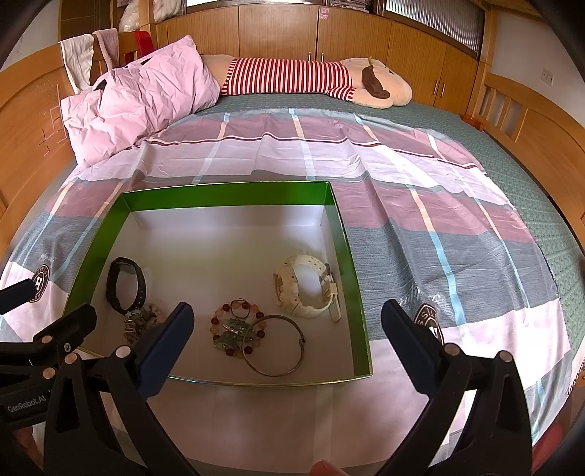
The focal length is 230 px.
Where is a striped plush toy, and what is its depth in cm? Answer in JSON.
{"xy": [362, 81], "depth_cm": 71.3}
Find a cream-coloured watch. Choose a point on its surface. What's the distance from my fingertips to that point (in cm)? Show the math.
Where the fingertips would meet: at (290, 301), depth ≈ 12.9 cm
Cream-coloured watch: at (285, 278), depth ≈ 20.3 cm
Forward = object depth - fingertip depth = 20.3 - 12.9 = 7.4 cm
Right of the fingertips ≈ -0.4 cm
Down from the fingertips ≈ -0.1 cm
Straight-line distance = √(forward² + right² + down²) = √(7.4² + (-0.4)² + (-0.1)²) = 7.4 cm
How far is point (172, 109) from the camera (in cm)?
53.2
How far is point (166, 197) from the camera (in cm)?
24.9
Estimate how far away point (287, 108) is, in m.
0.614
